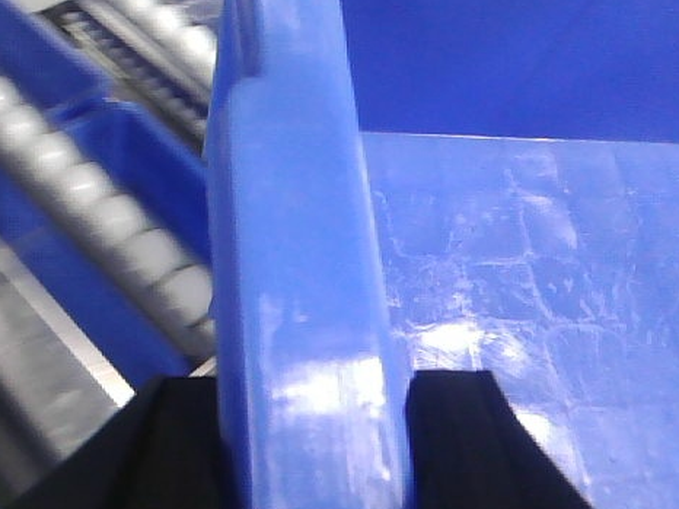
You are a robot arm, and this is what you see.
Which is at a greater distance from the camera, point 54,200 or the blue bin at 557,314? point 54,200
